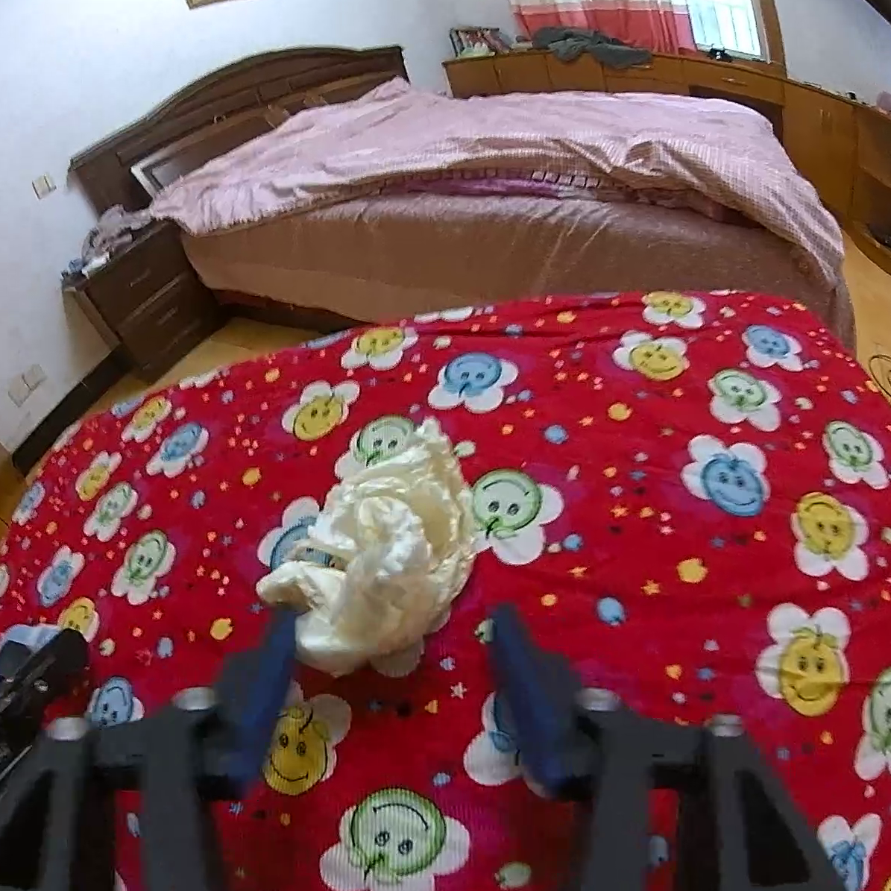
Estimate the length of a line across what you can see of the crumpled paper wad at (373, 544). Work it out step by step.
Real size ≈ 4.5 cm
Opposite edges: (323, 505), (451, 604)
Size in the image = √((451 - 323)² + (604 - 505)²) = 162 px
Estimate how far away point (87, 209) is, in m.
1.258
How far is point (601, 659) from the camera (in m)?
0.114
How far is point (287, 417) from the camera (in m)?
0.220
